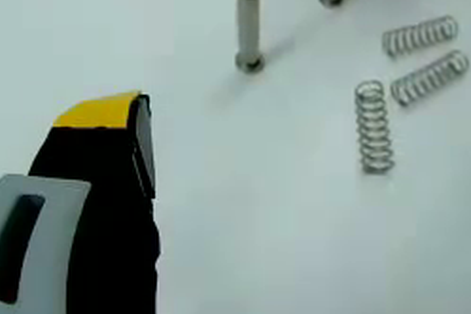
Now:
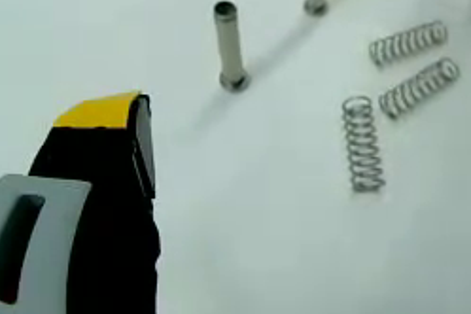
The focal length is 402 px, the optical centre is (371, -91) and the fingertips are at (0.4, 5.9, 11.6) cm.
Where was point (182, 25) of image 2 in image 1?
[199, 10]
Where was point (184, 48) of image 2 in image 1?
[201, 31]
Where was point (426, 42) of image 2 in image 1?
[437, 36]
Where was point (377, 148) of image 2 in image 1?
[388, 131]
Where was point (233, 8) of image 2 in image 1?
out of view
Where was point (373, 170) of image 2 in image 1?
[384, 152]
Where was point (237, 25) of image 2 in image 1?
[258, 4]
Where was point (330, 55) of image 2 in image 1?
[343, 45]
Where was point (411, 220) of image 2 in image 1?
[420, 204]
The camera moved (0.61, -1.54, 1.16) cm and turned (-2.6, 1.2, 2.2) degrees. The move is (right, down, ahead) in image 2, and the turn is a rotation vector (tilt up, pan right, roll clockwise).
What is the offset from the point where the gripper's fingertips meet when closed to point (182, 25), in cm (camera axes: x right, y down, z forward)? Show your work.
Match in image 1: (199, 10)
Lens distortion: too large to triangulate
Depth ≈ 23.4 cm
Right of the camera ≈ -12.3 cm
Down from the camera ≈ 7.6 cm
Offset = (right, down, depth) − fingertips = (-12.3, 7.6, 23.4) − (0.4, 5.9, 11.6) = (-12.7, 1.7, 11.8) cm
Between the fingers? no
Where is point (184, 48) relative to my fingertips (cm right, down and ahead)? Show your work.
Match in image 1: (201, 31)
Lens distortion: too large to triangulate
Depth ≈ 21.8 cm
Right of the camera ≈ -11.5 cm
Down from the camera ≈ 8.5 cm
Offset = (right, down, depth) − fingertips = (-11.5, 8.5, 21.8) − (0.4, 5.9, 11.6) = (-11.9, 2.6, 10.2) cm
Between the fingers? no
